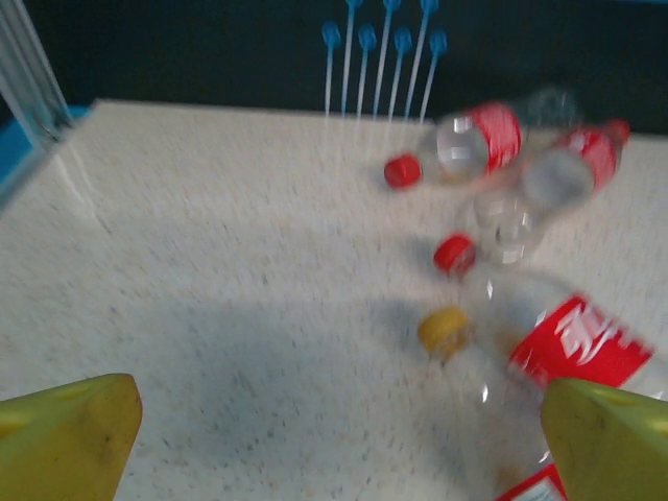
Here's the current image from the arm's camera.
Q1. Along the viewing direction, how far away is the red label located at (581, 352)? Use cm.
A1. Roughly 20.8 centimeters.

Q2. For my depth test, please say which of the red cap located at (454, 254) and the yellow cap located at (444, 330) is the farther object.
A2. The red cap is further.

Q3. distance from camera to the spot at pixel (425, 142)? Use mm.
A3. It's roughly 360 millimeters from the lens.

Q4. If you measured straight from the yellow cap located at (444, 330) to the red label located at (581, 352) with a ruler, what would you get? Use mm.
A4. Around 70 millimeters.

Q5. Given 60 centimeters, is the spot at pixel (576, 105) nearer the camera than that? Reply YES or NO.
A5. YES

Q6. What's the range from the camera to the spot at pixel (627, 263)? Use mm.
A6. Roughly 334 millimeters from the viewpoint.

